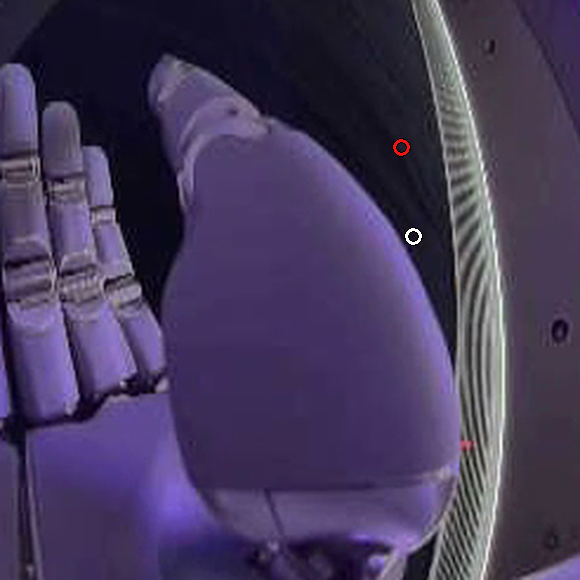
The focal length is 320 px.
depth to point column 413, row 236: 1.3 meters
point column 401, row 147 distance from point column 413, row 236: 0.3 meters
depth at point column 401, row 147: 1.4 meters
